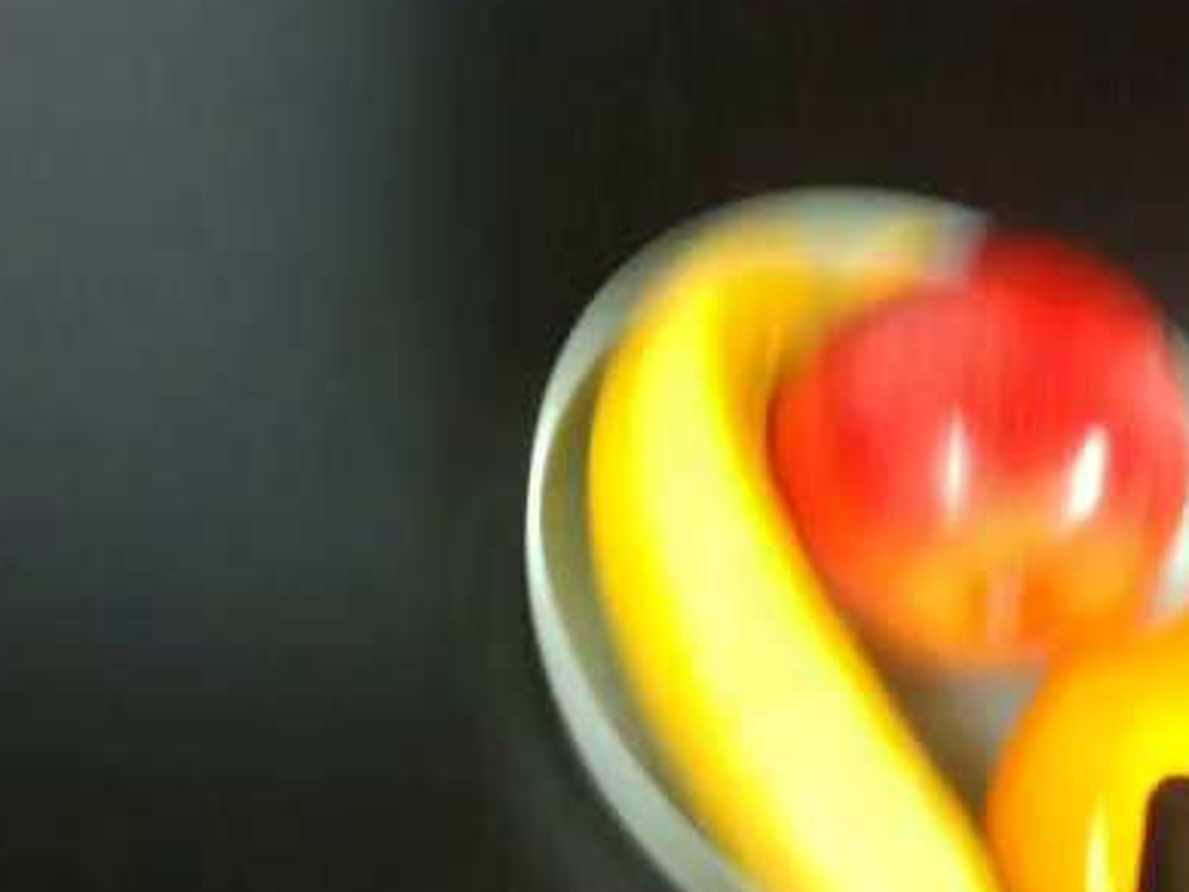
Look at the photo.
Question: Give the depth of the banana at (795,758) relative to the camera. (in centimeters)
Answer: I'd estimate 32.1 cm.

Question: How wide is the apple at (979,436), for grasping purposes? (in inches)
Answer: Probably around 3.1 in.

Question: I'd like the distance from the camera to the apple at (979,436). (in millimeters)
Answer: Somewhere near 334 mm.

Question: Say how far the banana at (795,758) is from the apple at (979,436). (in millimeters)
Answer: 67 mm

